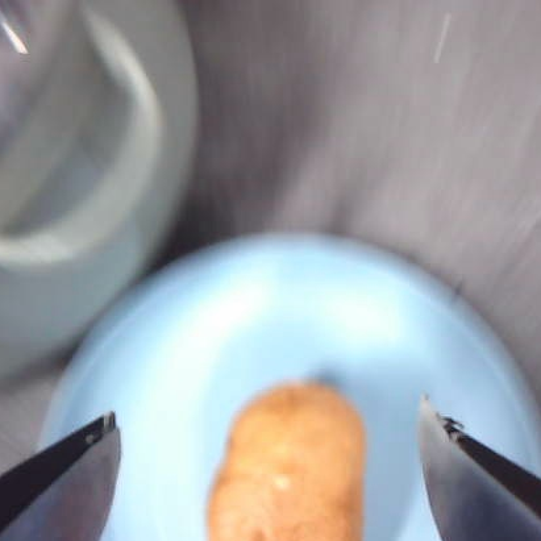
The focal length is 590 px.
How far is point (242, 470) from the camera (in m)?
0.206
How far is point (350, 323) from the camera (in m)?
0.262
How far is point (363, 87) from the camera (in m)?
0.290
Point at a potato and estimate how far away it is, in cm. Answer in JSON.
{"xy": [286, 500], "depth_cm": 19.9}
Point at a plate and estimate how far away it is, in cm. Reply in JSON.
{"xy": [249, 315], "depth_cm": 26.8}
